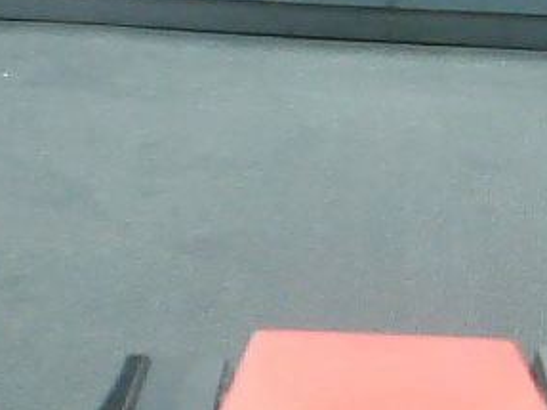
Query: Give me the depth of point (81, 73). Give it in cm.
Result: 98.2
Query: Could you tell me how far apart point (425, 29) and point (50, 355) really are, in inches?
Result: 23.2
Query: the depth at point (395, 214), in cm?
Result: 69.1
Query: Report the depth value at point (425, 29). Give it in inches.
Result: 39.4
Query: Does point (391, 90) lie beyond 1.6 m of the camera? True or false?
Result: false
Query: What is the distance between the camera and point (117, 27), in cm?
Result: 111.3
